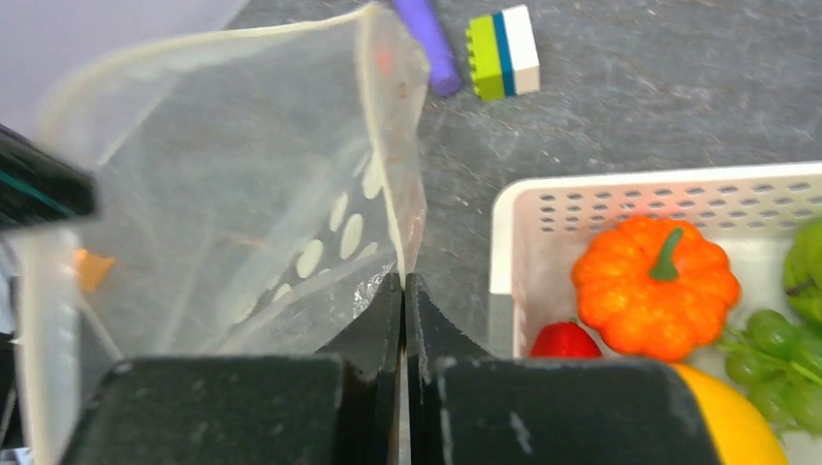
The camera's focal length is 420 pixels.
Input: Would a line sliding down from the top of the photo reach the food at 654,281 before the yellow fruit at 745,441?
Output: yes
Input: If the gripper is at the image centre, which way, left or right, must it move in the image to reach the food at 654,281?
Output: right
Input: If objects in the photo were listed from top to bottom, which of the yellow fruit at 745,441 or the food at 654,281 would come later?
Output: the yellow fruit
